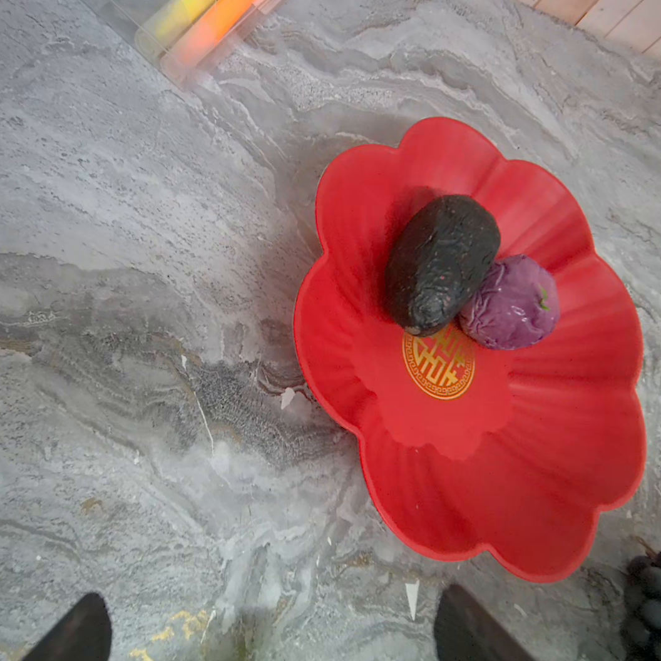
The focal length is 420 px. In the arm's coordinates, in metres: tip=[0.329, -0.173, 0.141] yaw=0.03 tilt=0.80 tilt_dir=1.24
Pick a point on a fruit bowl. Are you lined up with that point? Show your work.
Fruit bowl: pixel (496, 525)
Going straight down, the gripper lands at: (188, 544)
Gap right in the image ≈ 0.166 m
Gap up in the image ≈ 0.005 m
Image right, in the arm's axes = (cos(yaw), sin(yaw)) = (cos(0.03), sin(0.03)) = (1.000, 0.030)
Image up, in the arm's axes = (-sin(yaw), cos(yaw)) = (-0.030, 1.000)
Move = gap right × image right + gap up × image up = 0.166 × (1.000, 0.030) + 0.005 × (-0.030, 1.000) = (0.166, 0.010) m
Goal = tip + move = (0.329, -0.173) + (0.166, 0.010) = (0.495, -0.163) m
Distance to move = √(0.166² + 0.010²) = 0.166 m
Lined up (within 0.02 m)? 0.166 ≥ 0.02, so no
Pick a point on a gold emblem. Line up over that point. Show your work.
Gold emblem: pixel (438, 368)
Going straight down, the gripper lands at: (188, 544)
Gap right in the image ≈ 0.159 m
Gap up in the image ≈ 0.096 m
Image right, in the arm's axes = (cos(yaw), sin(yaw)) = (cos(0.03), sin(0.03)) = (1.000, 0.030)
Image up, in the arm's axes = (-sin(yaw), cos(yaw)) = (-0.030, 1.000)
Move = gap right × image right + gap up × image up = 0.159 × (1.000, 0.030) + 0.096 × (-0.030, 1.000) = (0.156, 0.101) m
Goal = tip + move = (0.329, -0.173) + (0.156, 0.101) = (0.485, -0.072) m
Distance to move = √(0.156² + 0.101²) = 0.186 m
Lined up before the move (within 0.02 m)? 0.186 ≥ 0.02, so no
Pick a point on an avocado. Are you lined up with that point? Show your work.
Avocado: pixel (442, 271)
Going straight down, the gripper lands at: (188, 544)
Gap right in the image ≈ 0.124 m
Gap up in the image ≈ 0.132 m
Image right, in the arm's axes = (cos(yaw), sin(yaw)) = (cos(0.03), sin(0.03)) = (1.000, 0.030)
Image up, in the arm's axes = (-sin(yaw), cos(yaw)) = (-0.030, 1.000)
Move = gap right × image right + gap up × image up = 0.124 × (1.000, 0.030) + 0.132 × (-0.030, 1.000) = (0.120, 0.136) m
Goal = tip + move = (0.329, -0.173) + (0.120, 0.136) = (0.449, -0.037) m
Distance to move = √(0.120² + 0.136²) = 0.181 m
Lined up (within 0.02 m)? 0.181 ≥ 0.02, so no
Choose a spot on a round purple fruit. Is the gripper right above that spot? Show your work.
Round purple fruit: pixel (509, 303)
Going straight down, the gripper lands at: (188, 544)
Gap right in the image ≈ 0.174 m
Gap up in the image ≈ 0.123 m
Image right, in the arm's axes = (cos(yaw), sin(yaw)) = (cos(0.03), sin(0.03)) = (1.000, 0.030)
Image up, in the arm's axes = (-sin(yaw), cos(yaw)) = (-0.030, 1.000)
Move = gap right × image right + gap up × image up = 0.174 × (1.000, 0.030) + 0.123 × (-0.030, 1.000) = (0.170, 0.128) m
Goal = tip + move = (0.329, -0.173) + (0.170, 0.128) = (0.499, -0.045) m
Distance to move = √(0.170² + 0.128²) = 0.213 m
Lined up (within 0.02 m)? 0.213 ≥ 0.02, so no
